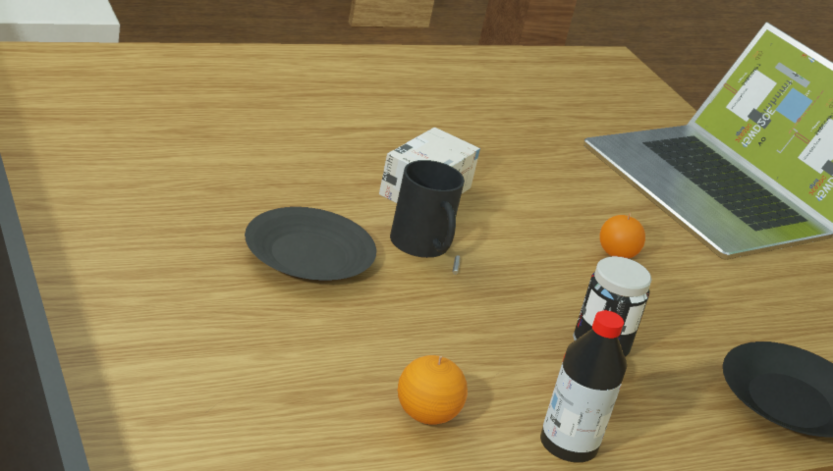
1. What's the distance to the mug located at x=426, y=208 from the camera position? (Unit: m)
1.71
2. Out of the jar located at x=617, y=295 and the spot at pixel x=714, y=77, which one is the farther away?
spot at pixel x=714, y=77
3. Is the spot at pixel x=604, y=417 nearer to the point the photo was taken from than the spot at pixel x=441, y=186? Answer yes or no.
Yes
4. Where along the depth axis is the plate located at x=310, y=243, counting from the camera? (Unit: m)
1.72
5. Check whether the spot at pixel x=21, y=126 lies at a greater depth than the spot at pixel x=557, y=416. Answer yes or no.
Yes
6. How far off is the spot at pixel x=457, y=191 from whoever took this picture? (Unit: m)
1.72
